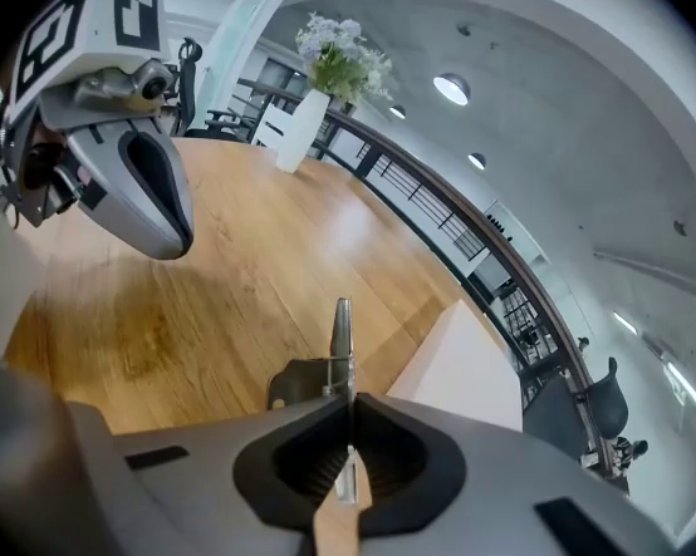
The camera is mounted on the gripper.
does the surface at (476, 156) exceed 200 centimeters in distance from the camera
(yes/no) Yes.
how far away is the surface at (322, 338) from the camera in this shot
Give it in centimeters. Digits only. 20.7
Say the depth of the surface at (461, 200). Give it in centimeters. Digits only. 66.8
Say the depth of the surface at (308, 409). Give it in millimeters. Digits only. 77
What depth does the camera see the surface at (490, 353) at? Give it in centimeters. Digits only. 28.8
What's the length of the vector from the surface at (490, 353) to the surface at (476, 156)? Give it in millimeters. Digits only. 5778
